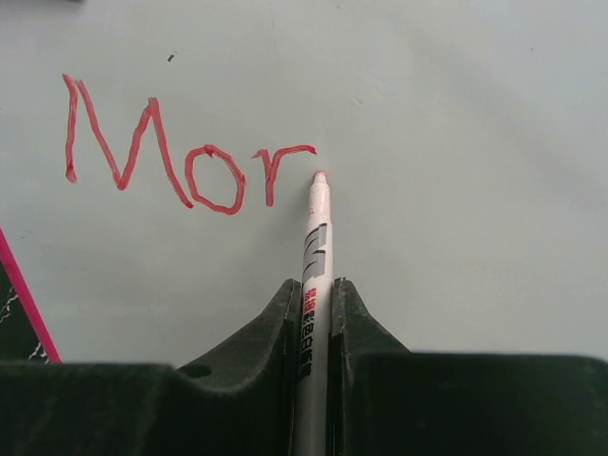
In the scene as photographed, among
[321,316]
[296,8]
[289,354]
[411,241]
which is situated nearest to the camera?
[289,354]

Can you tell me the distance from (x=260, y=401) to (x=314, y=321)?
0.059 meters

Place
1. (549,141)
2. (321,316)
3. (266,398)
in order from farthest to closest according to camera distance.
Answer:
(549,141) > (321,316) > (266,398)

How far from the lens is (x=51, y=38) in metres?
0.159

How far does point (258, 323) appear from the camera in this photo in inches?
4.12

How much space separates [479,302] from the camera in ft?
0.755

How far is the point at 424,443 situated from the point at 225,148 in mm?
165

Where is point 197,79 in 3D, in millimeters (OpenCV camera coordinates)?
(-38, -54, 166)

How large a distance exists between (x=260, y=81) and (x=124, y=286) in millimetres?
127

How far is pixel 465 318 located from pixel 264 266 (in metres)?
0.114

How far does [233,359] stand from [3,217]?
0.172 metres

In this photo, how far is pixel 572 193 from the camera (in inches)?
7.41

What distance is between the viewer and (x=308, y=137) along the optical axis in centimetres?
17.8

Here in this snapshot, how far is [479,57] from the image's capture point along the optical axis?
0.157 m

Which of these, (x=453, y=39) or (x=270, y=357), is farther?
(x=453, y=39)

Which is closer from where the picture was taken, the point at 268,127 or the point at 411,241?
the point at 268,127

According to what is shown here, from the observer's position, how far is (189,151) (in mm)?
183

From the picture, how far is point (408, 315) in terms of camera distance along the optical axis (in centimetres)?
23.7

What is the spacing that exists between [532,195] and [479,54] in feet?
0.231

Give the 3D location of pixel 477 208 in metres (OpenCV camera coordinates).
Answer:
(0.079, -0.009, 0.195)

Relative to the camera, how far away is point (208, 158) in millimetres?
185

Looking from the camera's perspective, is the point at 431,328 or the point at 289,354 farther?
the point at 431,328

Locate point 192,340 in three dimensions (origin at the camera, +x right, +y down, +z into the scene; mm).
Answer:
(-62, 63, 250)
